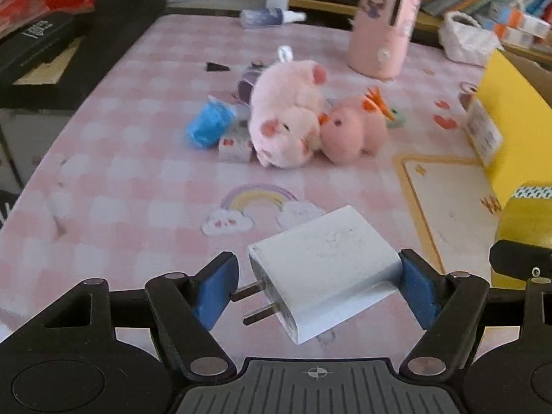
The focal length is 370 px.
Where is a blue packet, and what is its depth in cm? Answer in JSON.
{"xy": [209, 126], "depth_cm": 33.8}
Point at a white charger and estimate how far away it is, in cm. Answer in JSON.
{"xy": [325, 272], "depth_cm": 12.7}
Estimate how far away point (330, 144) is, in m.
0.348
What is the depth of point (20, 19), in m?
0.418
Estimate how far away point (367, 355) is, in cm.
22.3
